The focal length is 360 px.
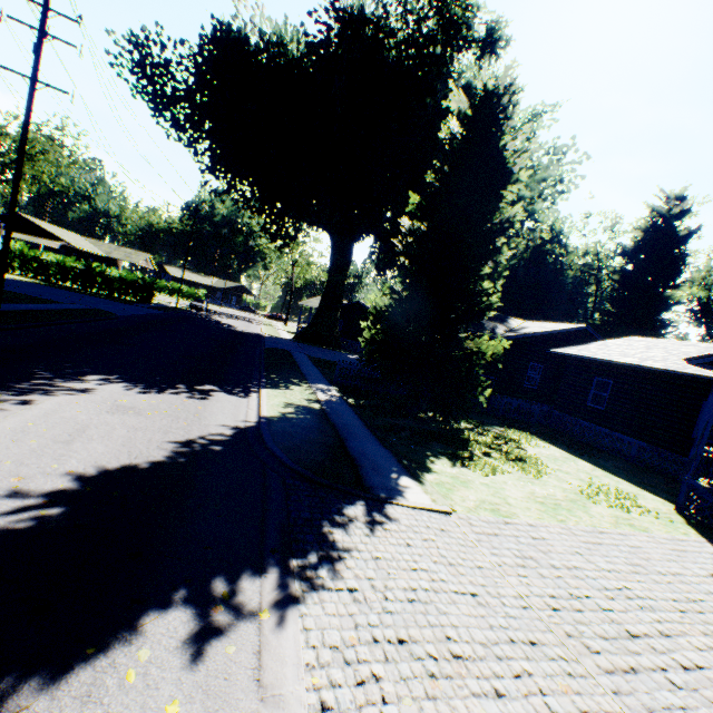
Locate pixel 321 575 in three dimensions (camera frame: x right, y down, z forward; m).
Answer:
(-0.42, 2.63, 4.29)

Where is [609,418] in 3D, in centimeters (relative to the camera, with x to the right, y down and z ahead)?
(1295, 316, 1822)

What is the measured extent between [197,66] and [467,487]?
38316 mm

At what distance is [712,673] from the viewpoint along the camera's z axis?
4324mm

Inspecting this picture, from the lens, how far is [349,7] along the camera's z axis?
32750mm

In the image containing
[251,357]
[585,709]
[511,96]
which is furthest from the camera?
[251,357]

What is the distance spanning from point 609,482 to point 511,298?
33.1 metres

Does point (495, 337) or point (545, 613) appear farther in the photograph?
point (495, 337)

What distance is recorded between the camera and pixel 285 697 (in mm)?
2840

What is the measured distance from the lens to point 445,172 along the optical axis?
44.1ft

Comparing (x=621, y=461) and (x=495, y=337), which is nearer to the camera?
(x=621, y=461)

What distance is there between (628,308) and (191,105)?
156 ft

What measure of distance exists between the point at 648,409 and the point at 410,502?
16.0 meters

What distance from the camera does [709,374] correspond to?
13.7m

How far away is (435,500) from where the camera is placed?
23.1 ft

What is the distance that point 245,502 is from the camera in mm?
5445

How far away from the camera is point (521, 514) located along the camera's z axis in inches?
303

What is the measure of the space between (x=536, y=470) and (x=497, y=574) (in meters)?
6.91

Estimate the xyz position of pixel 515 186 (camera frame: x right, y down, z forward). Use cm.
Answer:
(605, -648, 1359)

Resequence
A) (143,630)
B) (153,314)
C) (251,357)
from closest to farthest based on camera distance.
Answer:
(143,630)
(251,357)
(153,314)

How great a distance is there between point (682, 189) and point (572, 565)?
4674 cm

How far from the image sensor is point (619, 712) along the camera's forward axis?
11.4 feet

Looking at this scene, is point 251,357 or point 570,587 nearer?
point 570,587
